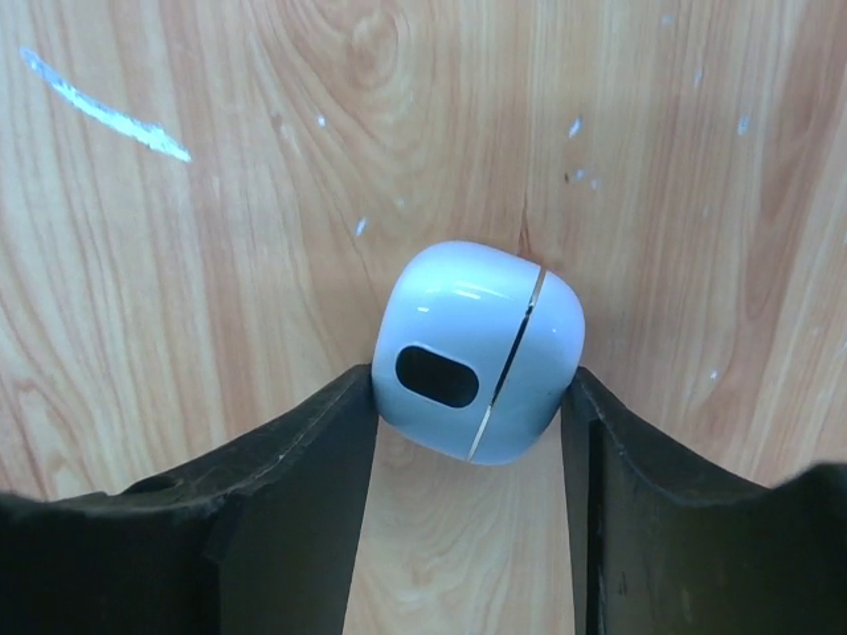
Operator: the white charging case at <482, 331> broader than 10 cm
Return a boolean.
Robot: false
Operator: What's the z-distance of the white charging case at <482, 331> from the camera in centimetres? No need to be exact. Just the number.
Robot: 12
